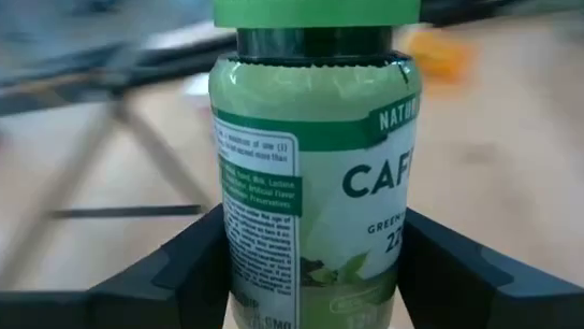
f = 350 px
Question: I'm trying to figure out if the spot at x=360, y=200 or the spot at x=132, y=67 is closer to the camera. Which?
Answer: the spot at x=360, y=200

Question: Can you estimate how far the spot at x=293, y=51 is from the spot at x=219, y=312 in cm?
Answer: about 6.4 centimeters

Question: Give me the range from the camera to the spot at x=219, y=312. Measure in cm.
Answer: about 8.5 centimeters

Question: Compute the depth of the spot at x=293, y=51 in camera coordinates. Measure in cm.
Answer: about 6.5 centimeters

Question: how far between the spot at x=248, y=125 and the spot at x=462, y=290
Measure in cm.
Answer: about 5.3 centimeters

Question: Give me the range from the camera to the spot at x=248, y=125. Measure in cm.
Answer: about 6.7 centimeters

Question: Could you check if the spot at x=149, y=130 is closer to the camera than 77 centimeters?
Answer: yes

